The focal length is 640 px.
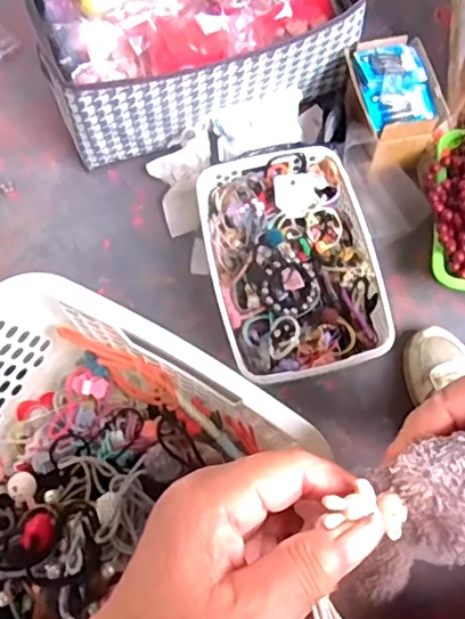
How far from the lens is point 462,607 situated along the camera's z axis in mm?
292

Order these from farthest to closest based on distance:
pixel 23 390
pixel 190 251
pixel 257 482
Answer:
1. pixel 190 251
2. pixel 23 390
3. pixel 257 482

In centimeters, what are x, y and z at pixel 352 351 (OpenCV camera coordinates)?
(14.9, 5.2, 78.0)

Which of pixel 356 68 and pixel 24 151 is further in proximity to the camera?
pixel 24 151

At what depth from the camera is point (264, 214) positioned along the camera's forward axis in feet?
2.68

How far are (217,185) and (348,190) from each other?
171mm

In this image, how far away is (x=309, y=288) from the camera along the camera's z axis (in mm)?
786

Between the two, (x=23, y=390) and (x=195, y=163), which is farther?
(x=195, y=163)

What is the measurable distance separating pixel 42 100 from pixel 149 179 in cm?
23.1

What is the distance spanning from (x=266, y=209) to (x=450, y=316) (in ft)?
0.94

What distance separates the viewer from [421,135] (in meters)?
0.85

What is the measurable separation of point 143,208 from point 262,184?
184 millimetres

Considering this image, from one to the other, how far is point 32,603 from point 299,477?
18.9 cm

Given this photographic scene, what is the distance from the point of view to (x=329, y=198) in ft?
2.75

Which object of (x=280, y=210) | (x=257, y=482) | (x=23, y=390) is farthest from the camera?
(x=280, y=210)

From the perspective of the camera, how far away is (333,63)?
897 millimetres

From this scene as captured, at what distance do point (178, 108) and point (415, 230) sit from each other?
1.184 feet

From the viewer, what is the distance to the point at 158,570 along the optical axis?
0.705ft

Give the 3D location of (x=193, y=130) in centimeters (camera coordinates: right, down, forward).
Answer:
(-5.2, -24.5, 89.3)

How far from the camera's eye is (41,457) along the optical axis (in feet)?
1.21

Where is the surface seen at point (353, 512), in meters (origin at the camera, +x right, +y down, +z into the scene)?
(0.043, 0.072, 0.223)

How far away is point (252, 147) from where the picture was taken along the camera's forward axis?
88.3cm
